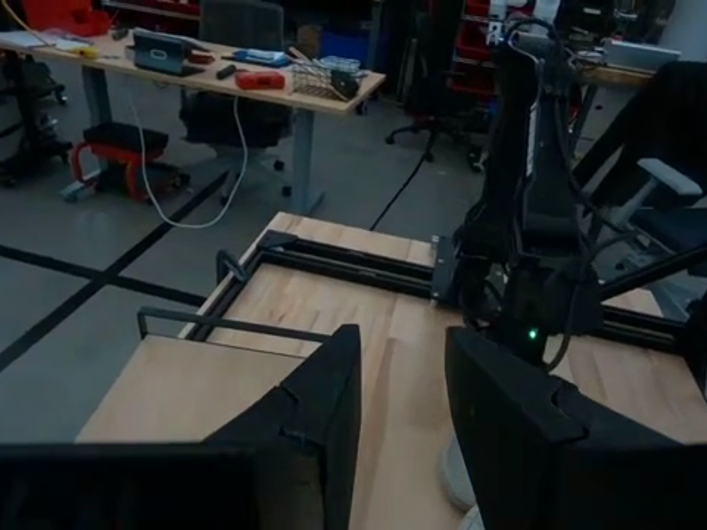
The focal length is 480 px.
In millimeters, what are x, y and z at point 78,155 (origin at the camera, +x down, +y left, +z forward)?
(-604, 1515, 2631)

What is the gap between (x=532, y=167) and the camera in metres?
0.532

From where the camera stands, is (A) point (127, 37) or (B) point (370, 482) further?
(A) point (127, 37)

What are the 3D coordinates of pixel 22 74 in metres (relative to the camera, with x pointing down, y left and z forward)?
(-1.049, 1.819, 2.623)

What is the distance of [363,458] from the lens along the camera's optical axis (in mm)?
552

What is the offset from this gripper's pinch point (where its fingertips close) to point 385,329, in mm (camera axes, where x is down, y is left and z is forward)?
(81, -38, 638)

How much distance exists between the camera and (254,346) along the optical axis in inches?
26.62

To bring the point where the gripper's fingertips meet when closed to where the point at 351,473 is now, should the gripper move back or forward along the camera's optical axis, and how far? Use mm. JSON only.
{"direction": "back", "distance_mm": 21}

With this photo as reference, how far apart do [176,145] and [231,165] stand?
626 millimetres

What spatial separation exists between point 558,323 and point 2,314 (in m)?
2.115

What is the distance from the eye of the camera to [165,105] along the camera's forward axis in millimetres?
3638

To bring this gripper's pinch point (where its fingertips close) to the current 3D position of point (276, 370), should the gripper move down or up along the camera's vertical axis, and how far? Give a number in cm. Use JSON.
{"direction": "down", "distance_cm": 8.1}

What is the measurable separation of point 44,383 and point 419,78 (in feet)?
12.297

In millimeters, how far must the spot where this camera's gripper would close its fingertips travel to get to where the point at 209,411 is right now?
344

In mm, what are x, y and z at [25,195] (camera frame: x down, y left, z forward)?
(-387, 1814, 2637)

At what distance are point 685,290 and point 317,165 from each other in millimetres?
2330

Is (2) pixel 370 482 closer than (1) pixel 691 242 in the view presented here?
Yes

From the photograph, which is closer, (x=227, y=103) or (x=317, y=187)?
(x=227, y=103)

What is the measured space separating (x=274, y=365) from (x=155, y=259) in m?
2.018

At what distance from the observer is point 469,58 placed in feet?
12.928

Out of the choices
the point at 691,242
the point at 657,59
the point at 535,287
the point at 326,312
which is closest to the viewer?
the point at 535,287

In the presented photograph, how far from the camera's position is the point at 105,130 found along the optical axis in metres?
2.645

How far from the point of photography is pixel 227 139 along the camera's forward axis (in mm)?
2572

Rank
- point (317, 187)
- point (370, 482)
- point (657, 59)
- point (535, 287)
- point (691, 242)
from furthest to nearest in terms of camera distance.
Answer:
point (317, 187) > point (657, 59) > point (691, 242) > point (370, 482) > point (535, 287)

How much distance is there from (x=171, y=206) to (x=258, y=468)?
287.3 cm

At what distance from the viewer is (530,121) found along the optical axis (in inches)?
22.18

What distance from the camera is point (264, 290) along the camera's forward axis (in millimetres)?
790
